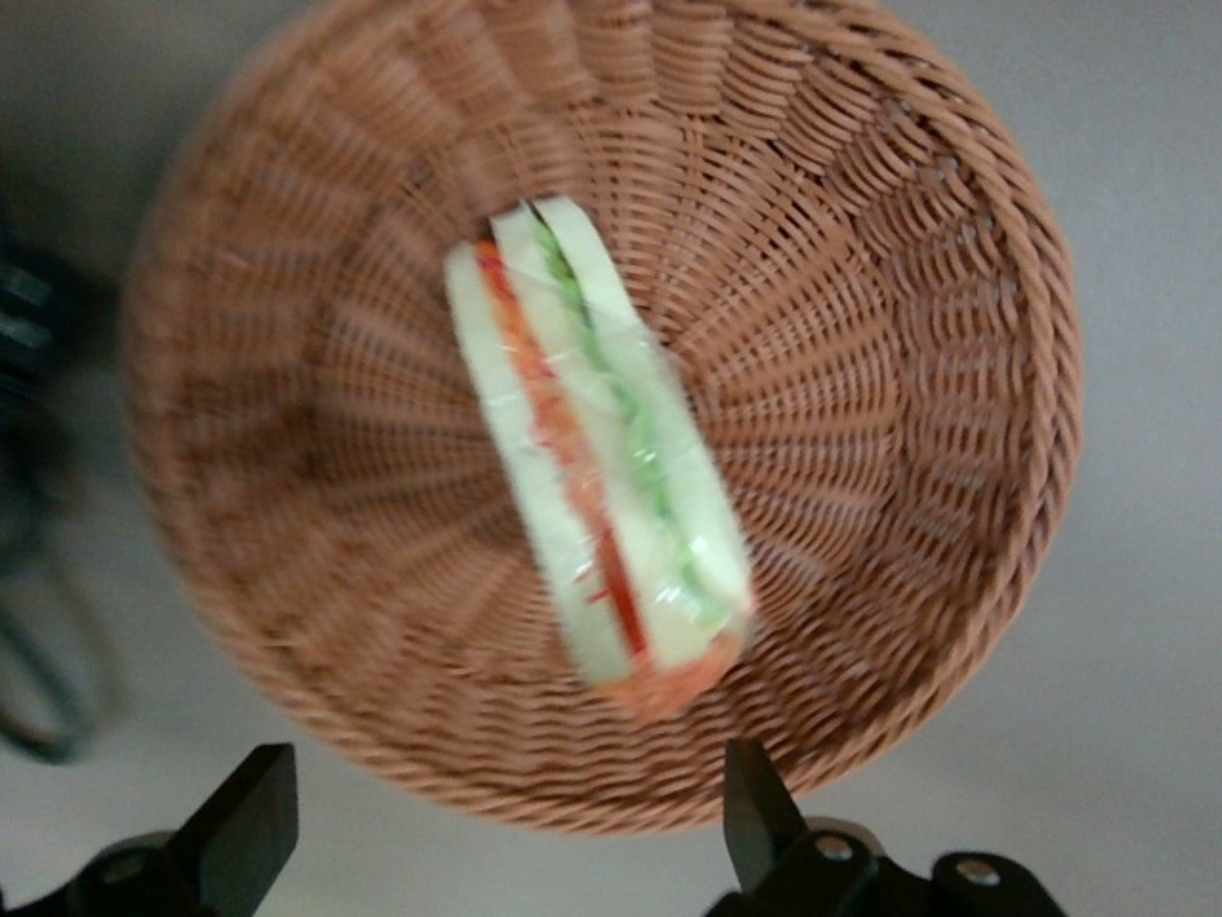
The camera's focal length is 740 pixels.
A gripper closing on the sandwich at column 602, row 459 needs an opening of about 49 mm.
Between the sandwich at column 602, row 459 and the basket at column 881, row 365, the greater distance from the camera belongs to the basket.
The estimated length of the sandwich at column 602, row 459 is 152 mm.
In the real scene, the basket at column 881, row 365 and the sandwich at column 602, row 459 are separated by 126 mm, point to point.
